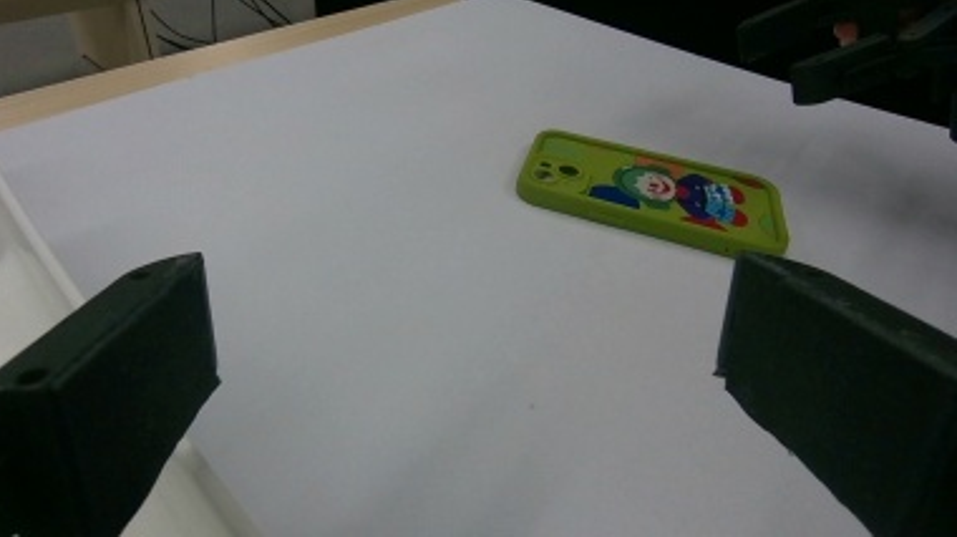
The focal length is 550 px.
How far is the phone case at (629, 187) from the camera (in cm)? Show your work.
Physical size ≈ 15.6 cm
Edges: (524, 161), (783, 226)
Size in the image = √((783 - 524)² + (226 - 161)²) = 267 px
Distance from the camera = focal length × physical size / size in the image = 550 × 15.6 / 267 = 32.1 cm
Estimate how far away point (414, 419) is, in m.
0.213
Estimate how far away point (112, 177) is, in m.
0.325
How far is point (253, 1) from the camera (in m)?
1.949
